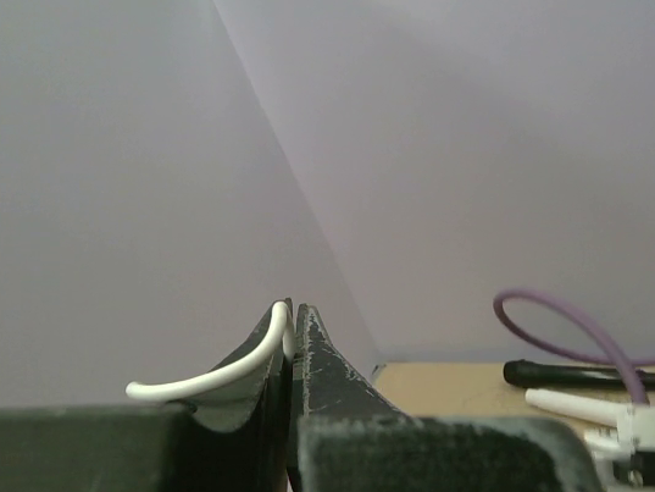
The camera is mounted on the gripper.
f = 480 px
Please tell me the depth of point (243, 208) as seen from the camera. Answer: 0.911 metres
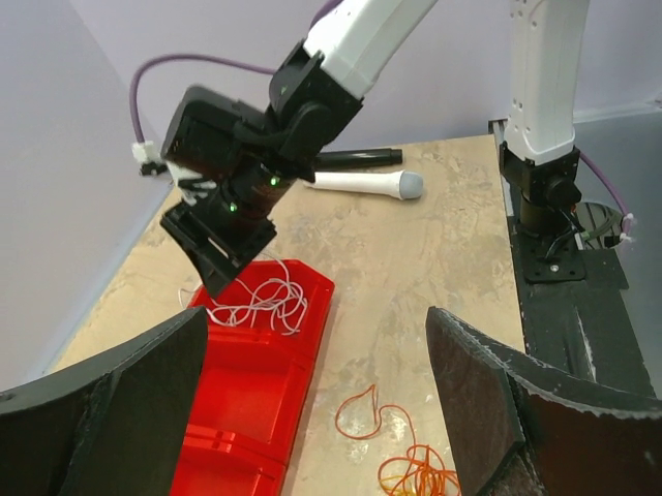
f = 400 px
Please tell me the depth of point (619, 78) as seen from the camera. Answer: 0.678 metres
